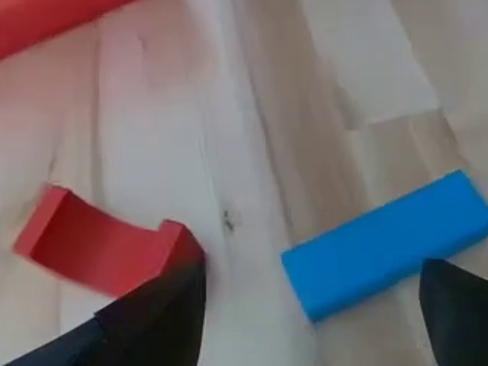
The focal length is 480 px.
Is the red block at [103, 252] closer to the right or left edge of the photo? left
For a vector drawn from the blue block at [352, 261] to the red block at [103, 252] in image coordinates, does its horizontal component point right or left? left
